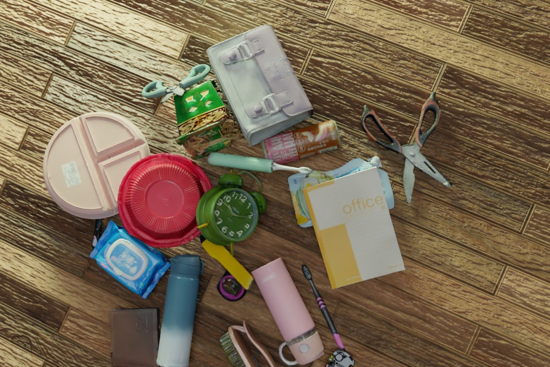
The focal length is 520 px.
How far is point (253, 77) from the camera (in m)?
0.966
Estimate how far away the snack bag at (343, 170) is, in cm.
100.8
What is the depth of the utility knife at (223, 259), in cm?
102.2
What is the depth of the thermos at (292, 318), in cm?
99.6
